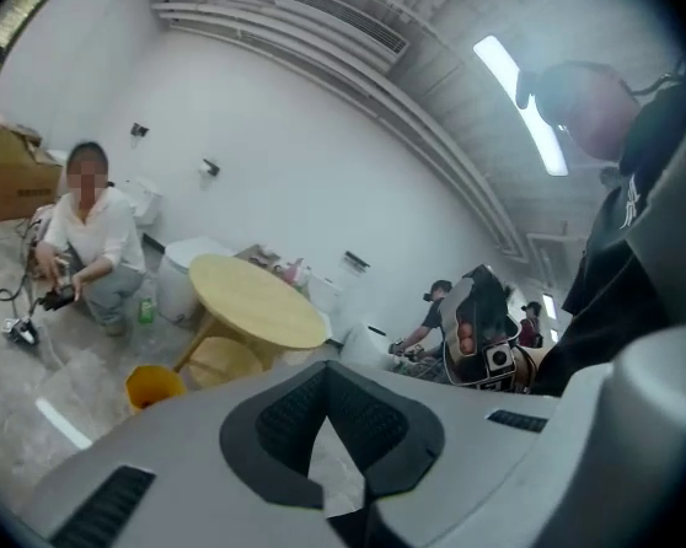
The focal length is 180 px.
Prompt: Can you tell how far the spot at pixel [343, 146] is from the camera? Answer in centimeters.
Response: around 166.4 cm

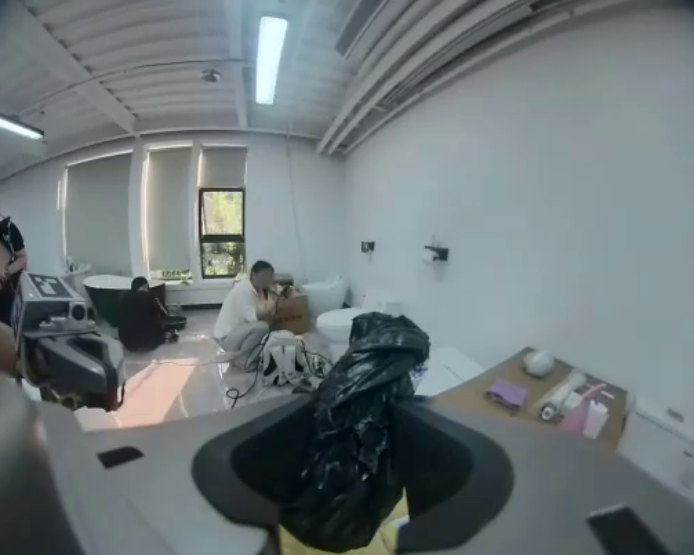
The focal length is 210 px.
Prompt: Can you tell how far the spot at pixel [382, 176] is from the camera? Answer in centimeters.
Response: around 220.6 cm

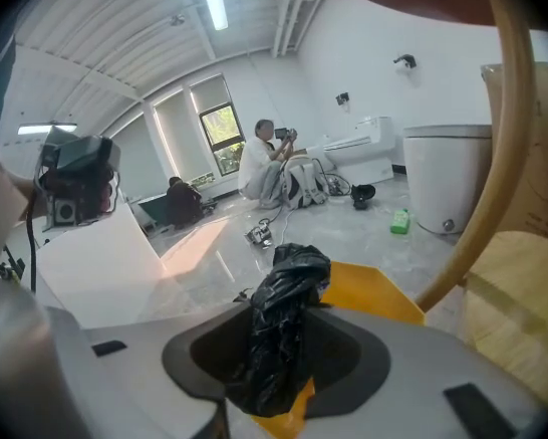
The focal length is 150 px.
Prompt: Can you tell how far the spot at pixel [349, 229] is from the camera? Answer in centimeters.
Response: around 77.2 cm

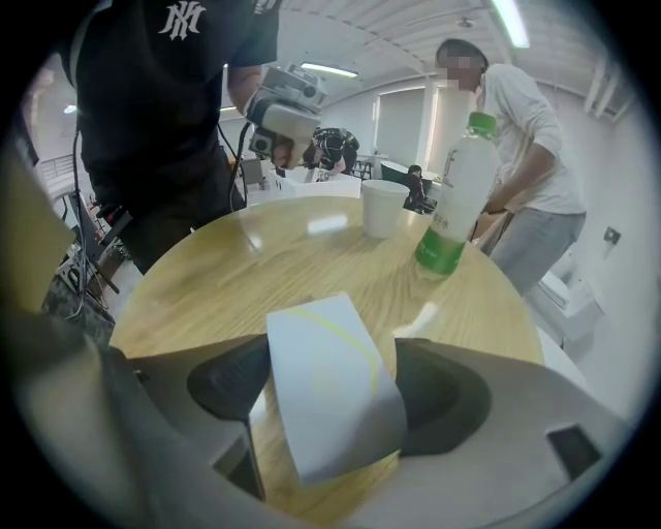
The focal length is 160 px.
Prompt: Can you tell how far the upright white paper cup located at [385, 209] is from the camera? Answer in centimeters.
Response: around 22.1 cm

